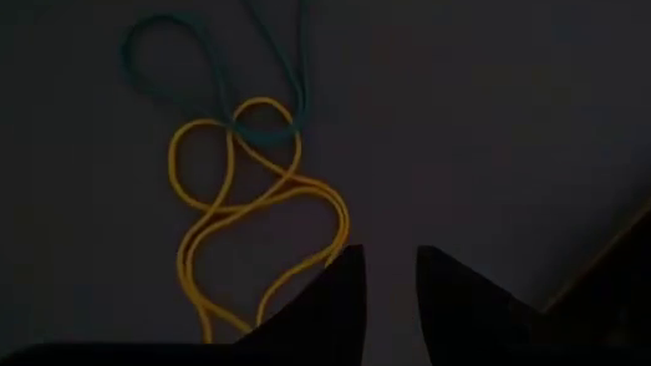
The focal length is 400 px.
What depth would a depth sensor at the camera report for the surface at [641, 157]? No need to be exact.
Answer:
Estimated at 18 cm.
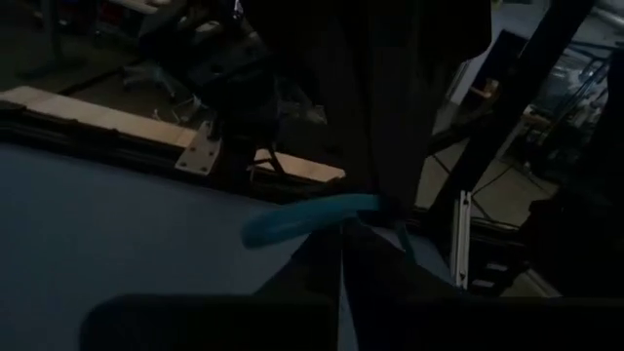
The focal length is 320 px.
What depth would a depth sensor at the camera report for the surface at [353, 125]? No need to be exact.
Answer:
Estimated at 8 cm.
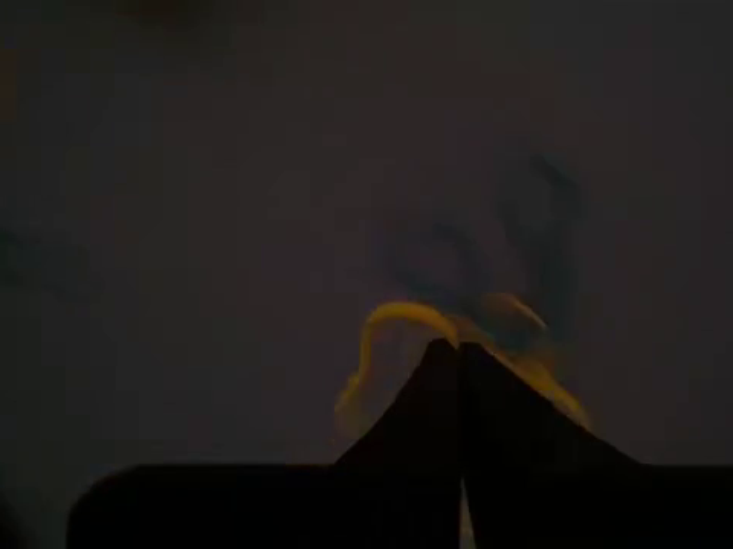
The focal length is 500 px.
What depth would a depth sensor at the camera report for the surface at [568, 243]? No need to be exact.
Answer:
Estimated at 19 cm.
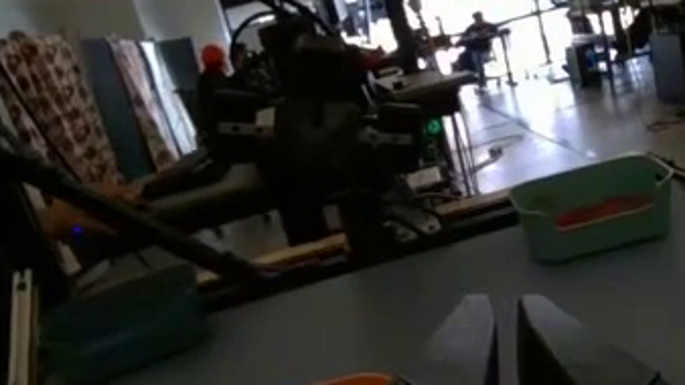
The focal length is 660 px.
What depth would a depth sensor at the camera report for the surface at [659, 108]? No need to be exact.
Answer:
Estimated at 429 cm.
